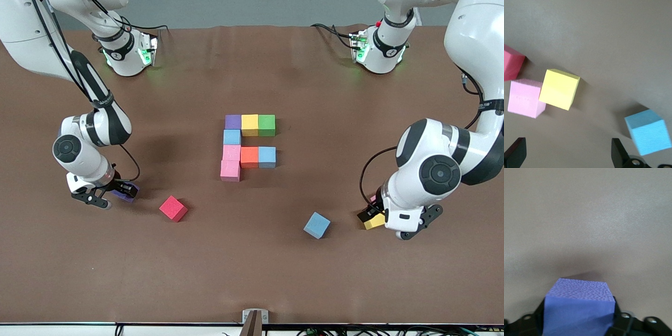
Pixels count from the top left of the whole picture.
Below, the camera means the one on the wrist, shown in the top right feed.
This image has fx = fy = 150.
(1) I want to know the distance between the gripper fingertips and the yellow block at <559, 89>. (in centimetres) Answer in JSON.
Solution: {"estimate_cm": 13}
